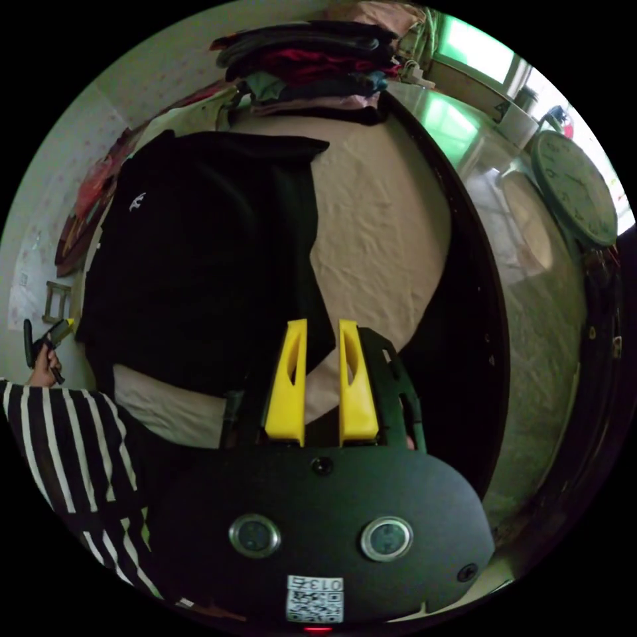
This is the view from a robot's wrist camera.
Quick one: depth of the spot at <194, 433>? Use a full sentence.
Measured from the camera, the spot at <194, 433> is 23.1 cm away.

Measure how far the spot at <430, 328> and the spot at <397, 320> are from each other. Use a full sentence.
The estimated distance from the spot at <397, 320> to the spot at <430, 328> is 5.0 cm.

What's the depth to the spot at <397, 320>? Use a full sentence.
By my estimate, the spot at <397, 320> is 22.5 cm from the camera.

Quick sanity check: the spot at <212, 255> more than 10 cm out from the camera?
yes

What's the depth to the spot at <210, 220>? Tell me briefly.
The spot at <210, 220> sits 25.2 cm from the camera.

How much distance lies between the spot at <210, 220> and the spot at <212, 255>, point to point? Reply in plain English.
Straight-line distance, the spot at <210, 220> to the spot at <212, 255>: 7.1 cm.

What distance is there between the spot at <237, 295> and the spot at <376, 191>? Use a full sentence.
The spot at <376, 191> lies at a distance from the spot at <237, 295> of about 26.5 cm.

